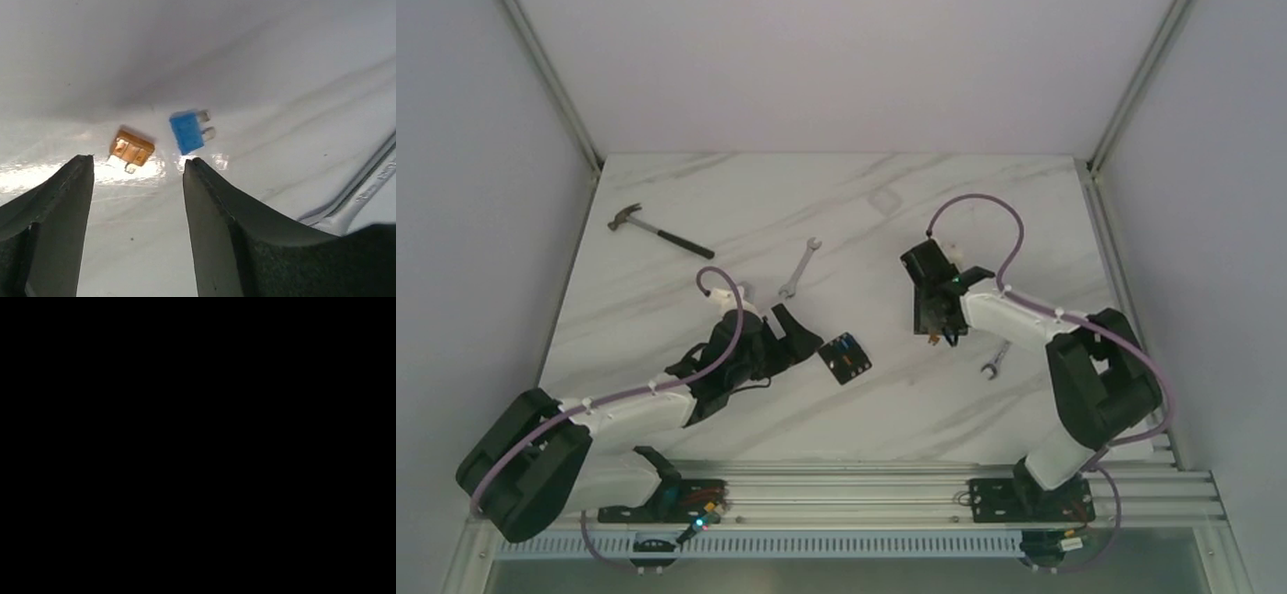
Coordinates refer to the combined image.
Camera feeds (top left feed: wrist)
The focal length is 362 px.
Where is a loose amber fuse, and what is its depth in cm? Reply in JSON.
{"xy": [131, 147], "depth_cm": 17.1}
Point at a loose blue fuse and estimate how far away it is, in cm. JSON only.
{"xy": [188, 130], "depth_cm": 16.9}
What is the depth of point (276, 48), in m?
0.156
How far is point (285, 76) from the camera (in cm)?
16.2
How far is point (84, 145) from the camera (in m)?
0.170
